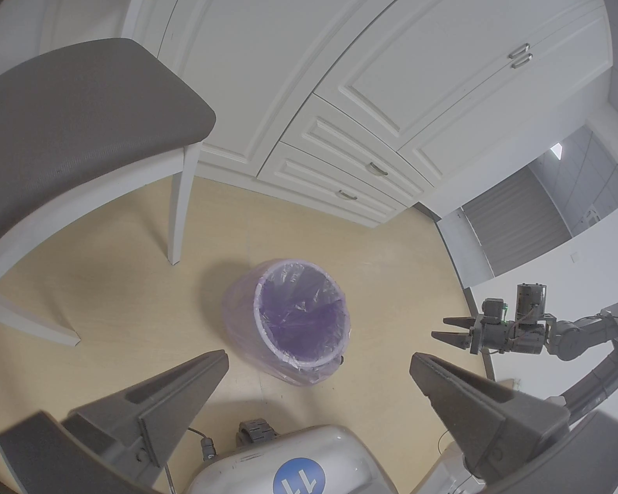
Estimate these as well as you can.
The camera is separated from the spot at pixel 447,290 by 64.2 inches.
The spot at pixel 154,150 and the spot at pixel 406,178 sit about 36.1 inches from each other.
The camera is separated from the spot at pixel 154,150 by 6.6 inches.
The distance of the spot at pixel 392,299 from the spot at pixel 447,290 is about 41.6 inches.
